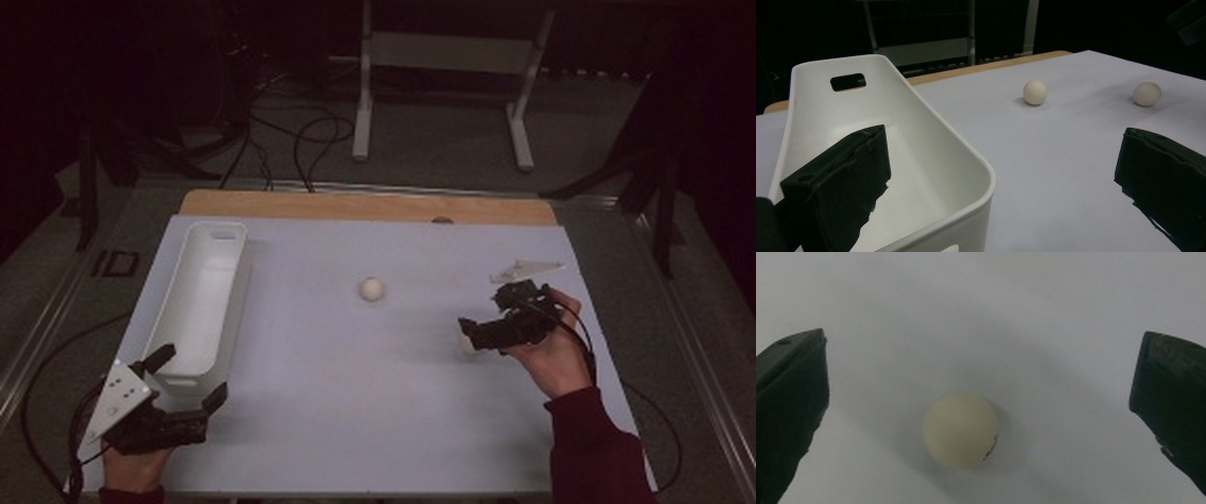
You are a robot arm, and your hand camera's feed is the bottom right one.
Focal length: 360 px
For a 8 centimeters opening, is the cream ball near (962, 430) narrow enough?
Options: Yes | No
Yes
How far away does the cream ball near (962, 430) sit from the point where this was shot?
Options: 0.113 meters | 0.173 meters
0.173 meters
